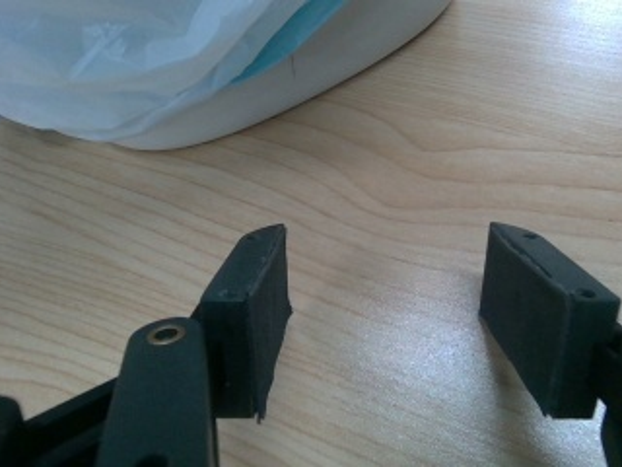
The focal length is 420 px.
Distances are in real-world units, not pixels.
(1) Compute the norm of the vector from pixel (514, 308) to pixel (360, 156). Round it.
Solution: 0.08 meters.
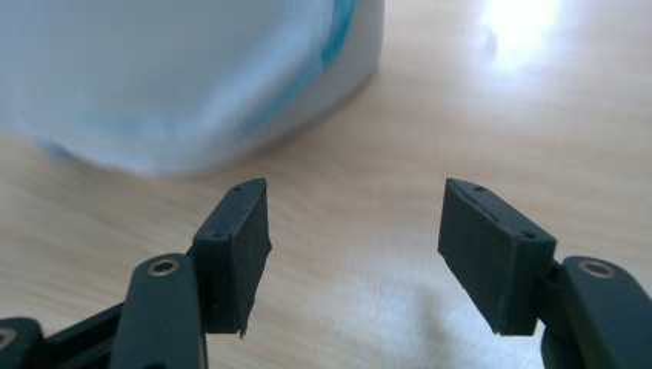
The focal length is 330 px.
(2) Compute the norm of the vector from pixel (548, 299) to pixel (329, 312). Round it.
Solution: 0.09 meters.
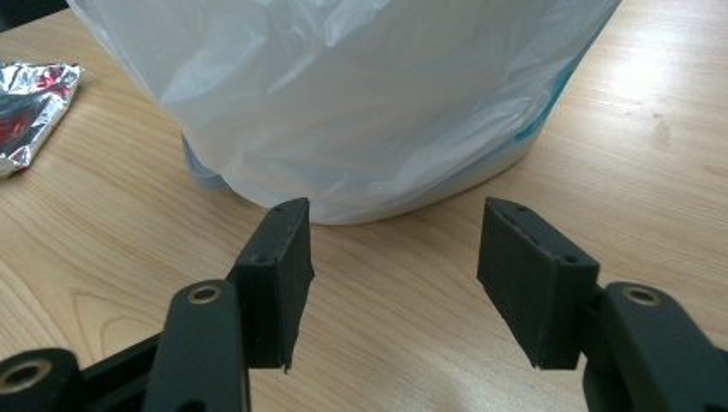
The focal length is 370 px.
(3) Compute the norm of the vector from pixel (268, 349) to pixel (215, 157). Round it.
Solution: 0.07 meters.
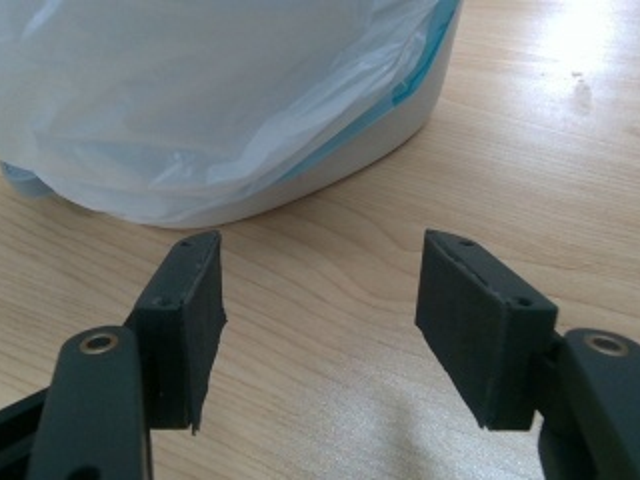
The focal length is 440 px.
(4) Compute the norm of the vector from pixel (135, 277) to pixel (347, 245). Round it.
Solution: 0.09 meters.
